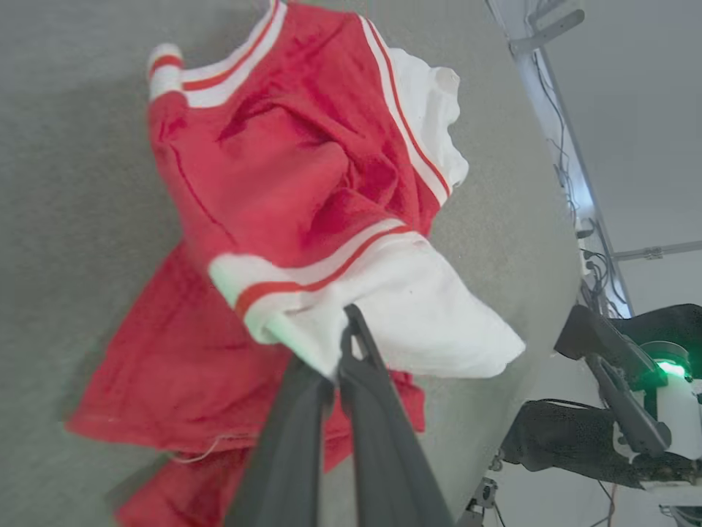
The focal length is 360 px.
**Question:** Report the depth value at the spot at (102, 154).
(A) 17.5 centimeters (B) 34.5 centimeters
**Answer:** A

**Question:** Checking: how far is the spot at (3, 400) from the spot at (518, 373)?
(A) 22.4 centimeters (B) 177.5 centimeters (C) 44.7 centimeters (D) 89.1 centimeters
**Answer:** C

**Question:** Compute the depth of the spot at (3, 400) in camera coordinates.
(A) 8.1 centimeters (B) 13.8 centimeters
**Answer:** B

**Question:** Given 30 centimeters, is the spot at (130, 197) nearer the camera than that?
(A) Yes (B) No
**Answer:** A

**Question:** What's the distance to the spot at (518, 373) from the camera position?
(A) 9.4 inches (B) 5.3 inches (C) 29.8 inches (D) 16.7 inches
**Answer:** D

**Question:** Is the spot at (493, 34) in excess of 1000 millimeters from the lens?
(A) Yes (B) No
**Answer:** B

